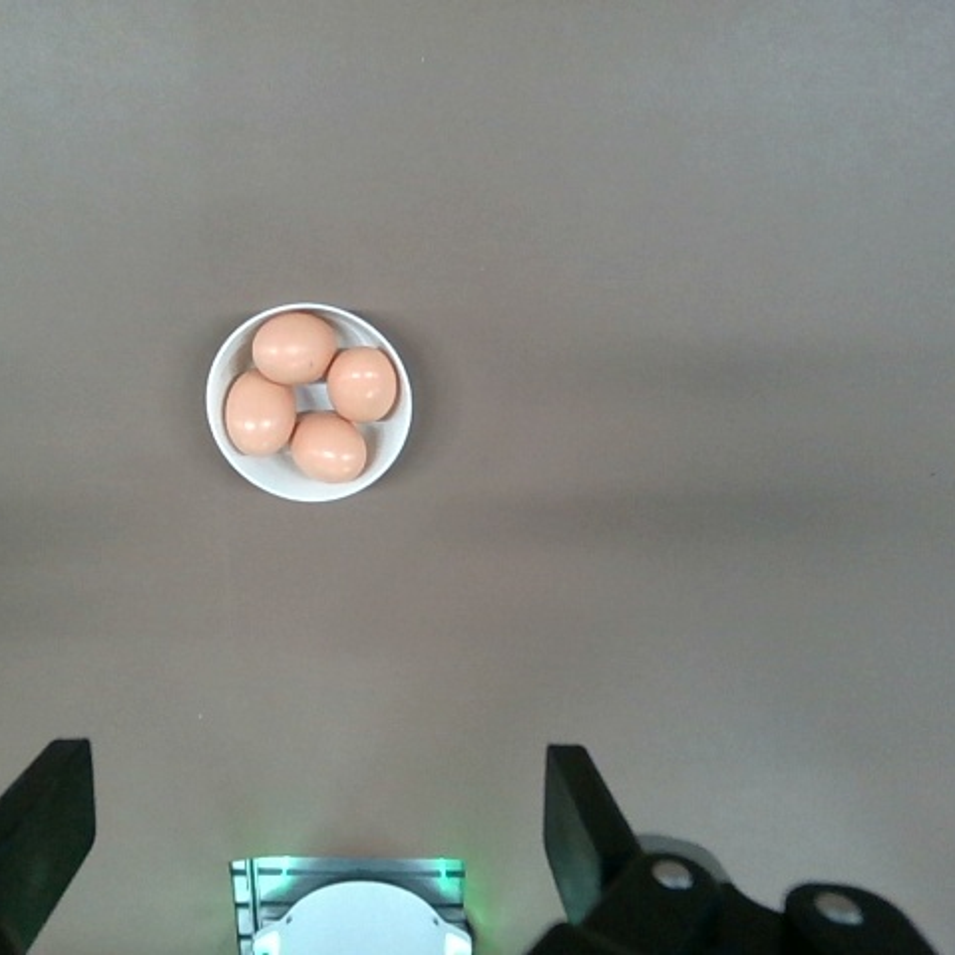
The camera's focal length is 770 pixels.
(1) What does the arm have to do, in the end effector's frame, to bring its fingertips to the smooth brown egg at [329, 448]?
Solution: Left 15 millimeters; up 44 millimeters; forward 300 millimeters
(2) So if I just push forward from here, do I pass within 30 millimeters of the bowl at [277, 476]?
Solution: No
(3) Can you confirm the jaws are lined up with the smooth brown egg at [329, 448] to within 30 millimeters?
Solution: No
